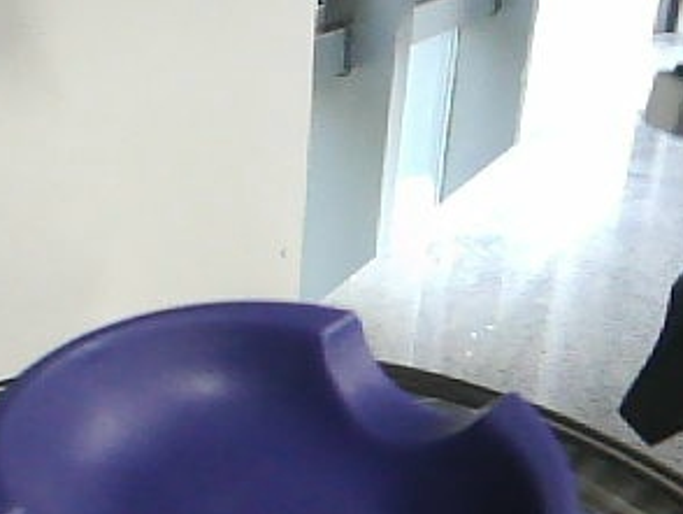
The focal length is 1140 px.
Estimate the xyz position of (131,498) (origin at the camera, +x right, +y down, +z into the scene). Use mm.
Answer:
(-23, 27, 126)

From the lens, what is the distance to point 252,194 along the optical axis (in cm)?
73.7

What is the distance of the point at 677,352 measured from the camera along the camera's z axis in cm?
48.9

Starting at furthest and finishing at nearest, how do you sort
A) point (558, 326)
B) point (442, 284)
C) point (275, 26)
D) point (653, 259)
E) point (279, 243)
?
point (653, 259)
point (442, 284)
point (558, 326)
point (279, 243)
point (275, 26)

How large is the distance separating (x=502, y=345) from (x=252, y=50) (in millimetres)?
293

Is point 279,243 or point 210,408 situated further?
point 279,243

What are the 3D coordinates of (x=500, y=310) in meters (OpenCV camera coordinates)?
(0.123, 0.042, 0.897)

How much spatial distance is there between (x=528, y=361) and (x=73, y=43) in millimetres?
425

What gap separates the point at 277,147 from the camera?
761 mm

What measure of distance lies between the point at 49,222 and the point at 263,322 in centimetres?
41.1

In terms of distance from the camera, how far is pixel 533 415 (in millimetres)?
127

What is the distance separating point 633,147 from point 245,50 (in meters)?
0.824

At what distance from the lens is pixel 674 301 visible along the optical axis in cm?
49.3

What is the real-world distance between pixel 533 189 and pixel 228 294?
0.557m

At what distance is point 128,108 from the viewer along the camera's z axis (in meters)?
0.579

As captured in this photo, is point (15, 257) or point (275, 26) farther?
point (275, 26)

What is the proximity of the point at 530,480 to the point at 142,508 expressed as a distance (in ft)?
0.139

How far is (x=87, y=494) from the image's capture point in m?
0.123

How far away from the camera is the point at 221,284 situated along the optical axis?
2.370 feet

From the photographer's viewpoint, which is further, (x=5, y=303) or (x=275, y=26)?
(x=275, y=26)

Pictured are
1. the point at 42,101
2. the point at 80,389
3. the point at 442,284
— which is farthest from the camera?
the point at 442,284

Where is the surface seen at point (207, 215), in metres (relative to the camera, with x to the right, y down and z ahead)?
(-0.080, -0.025, 0.683)

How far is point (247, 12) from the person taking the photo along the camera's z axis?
2.229 feet
